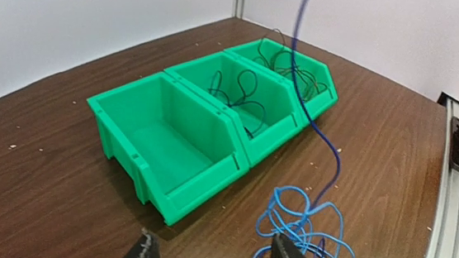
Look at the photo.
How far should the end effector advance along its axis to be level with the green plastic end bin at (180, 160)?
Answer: Around 23.2cm to go.
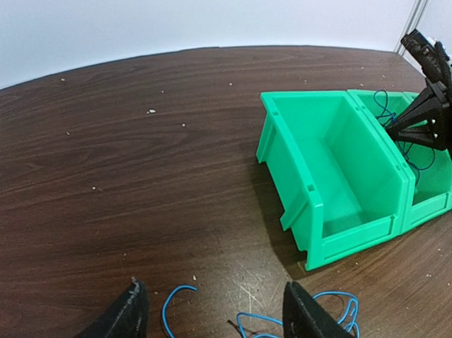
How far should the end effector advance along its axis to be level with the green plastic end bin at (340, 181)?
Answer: Around 19.9cm to go.
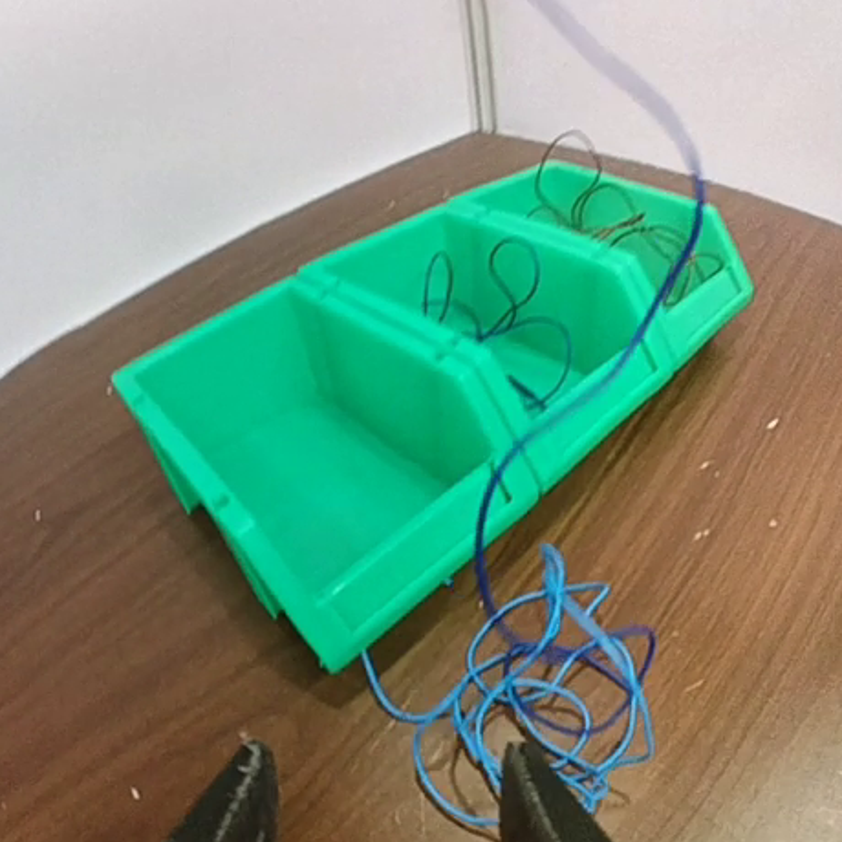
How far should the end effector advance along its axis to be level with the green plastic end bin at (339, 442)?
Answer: Around 25.5cm to go.
